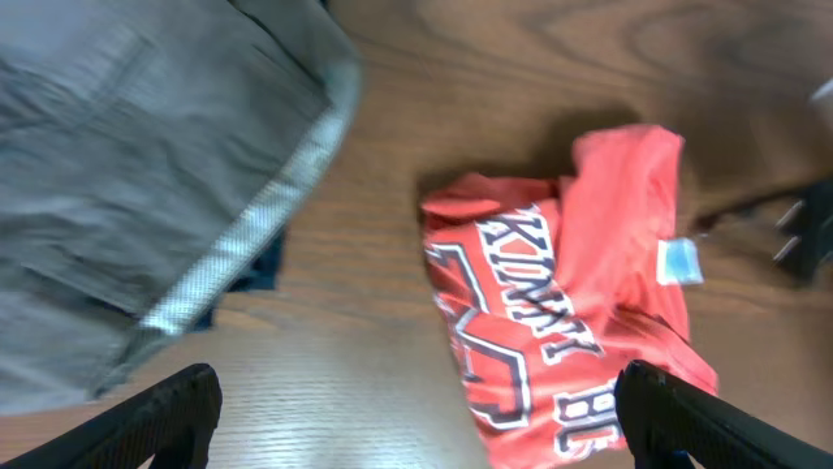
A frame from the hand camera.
Would the small white tag at (678, 266) be in the half of this photo touching the neighbouring image if the neighbour went on the left?
A. no
B. yes
-> A. no
If you stood behind the camera looking the way it points, which hand would be on the side of the small white tag at (678, 266): right or left?
A. left
B. right
-> B. right
